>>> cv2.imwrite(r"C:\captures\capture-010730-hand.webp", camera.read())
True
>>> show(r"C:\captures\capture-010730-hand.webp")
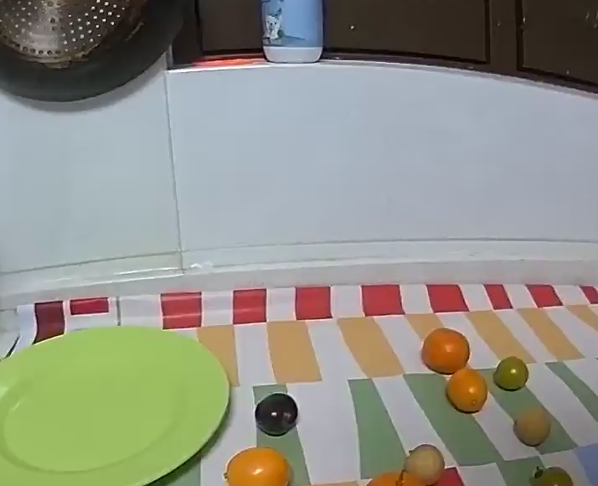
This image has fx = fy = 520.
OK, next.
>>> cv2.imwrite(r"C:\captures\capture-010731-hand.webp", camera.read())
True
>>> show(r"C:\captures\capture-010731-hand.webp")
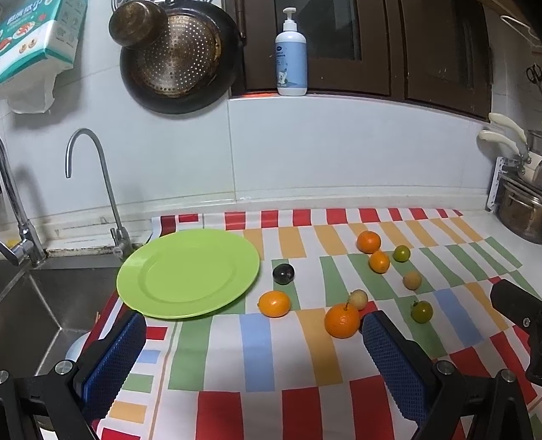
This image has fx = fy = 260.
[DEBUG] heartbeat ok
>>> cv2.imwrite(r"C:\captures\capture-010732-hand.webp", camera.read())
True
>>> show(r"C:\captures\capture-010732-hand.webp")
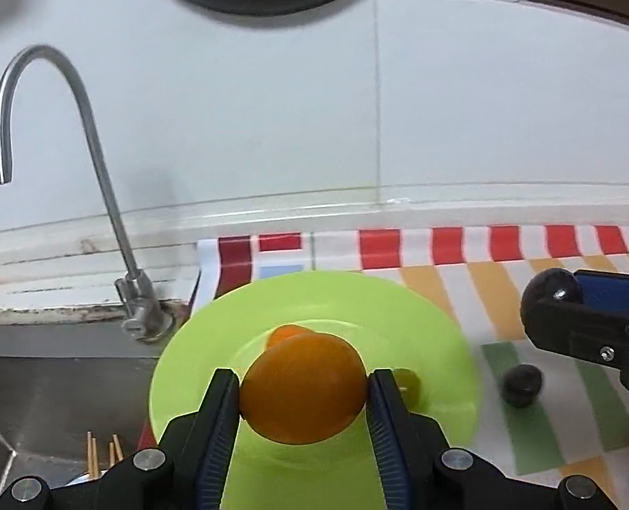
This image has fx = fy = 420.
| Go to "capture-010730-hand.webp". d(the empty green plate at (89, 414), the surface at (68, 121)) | 28.1 cm. |
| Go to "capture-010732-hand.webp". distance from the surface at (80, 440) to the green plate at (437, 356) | 27.8 cm. |
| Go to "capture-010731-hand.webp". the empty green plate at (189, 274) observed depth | 37.7 cm. |
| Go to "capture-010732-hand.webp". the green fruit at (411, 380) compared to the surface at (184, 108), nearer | The green fruit at (411, 380). |
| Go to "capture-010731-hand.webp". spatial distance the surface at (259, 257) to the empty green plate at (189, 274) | 11.0 cm. |
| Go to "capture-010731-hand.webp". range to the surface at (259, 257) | 38.9 cm. |
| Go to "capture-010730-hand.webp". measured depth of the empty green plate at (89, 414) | 35.2 cm. |
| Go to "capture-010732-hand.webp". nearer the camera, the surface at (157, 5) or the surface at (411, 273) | The surface at (157, 5). |
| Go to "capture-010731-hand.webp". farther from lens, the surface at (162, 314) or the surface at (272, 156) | The surface at (272, 156). |
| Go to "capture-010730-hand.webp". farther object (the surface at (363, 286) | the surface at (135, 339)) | The surface at (363, 286). |
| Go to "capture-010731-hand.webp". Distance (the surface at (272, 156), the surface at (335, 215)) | 17.7 cm. |
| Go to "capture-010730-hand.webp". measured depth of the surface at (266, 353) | 45.3 cm. |
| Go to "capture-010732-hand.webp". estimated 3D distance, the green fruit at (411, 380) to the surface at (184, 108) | 29.5 cm. |
